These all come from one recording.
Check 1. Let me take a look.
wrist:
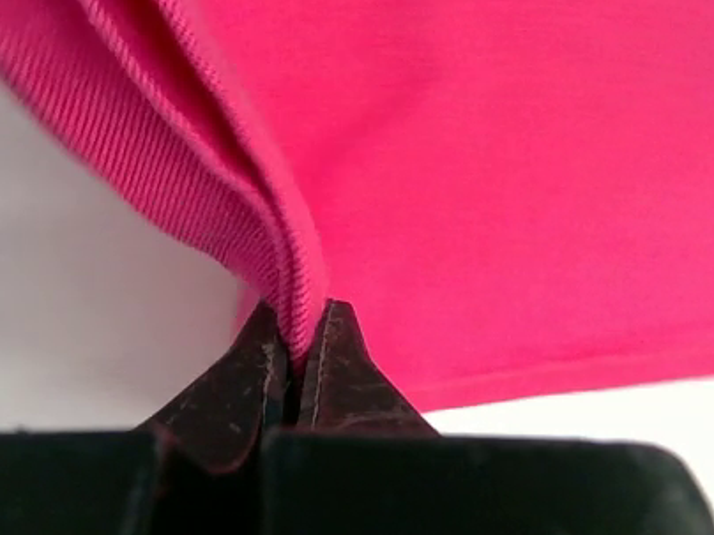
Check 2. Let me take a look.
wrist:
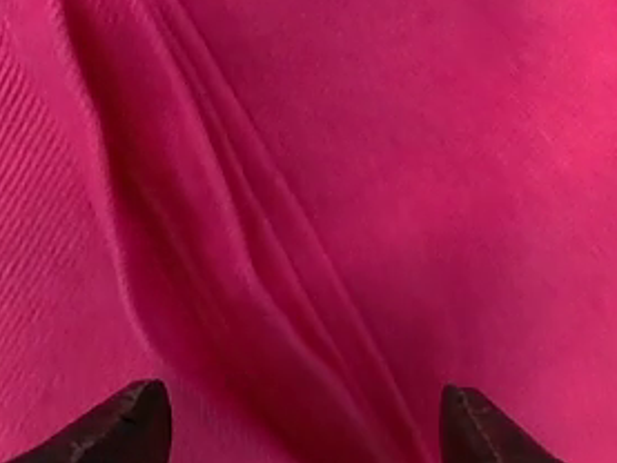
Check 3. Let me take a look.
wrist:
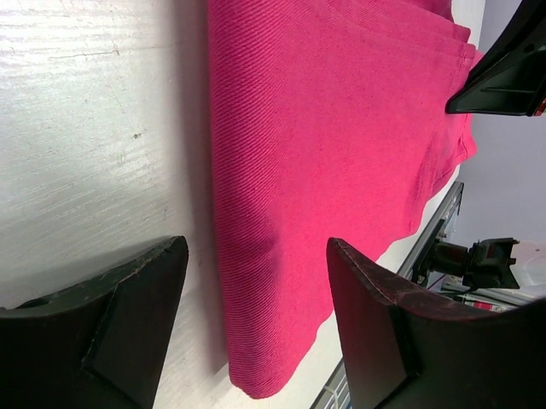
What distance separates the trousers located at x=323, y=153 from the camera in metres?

0.201 m.

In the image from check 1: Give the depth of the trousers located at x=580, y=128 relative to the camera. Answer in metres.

0.285 m.

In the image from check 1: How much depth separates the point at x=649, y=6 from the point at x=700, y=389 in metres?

0.103 m.

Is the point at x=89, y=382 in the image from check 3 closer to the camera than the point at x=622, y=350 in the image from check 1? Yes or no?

Yes.

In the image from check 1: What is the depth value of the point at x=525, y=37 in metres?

0.267 m.

